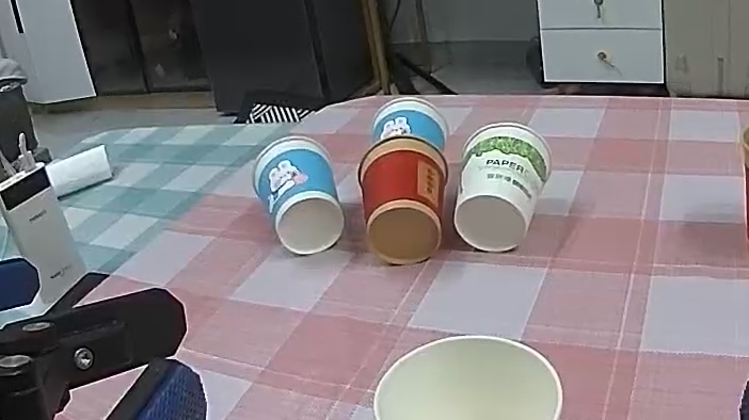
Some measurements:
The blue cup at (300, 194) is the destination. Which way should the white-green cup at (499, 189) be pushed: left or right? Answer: left
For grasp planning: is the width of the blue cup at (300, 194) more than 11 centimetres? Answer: no
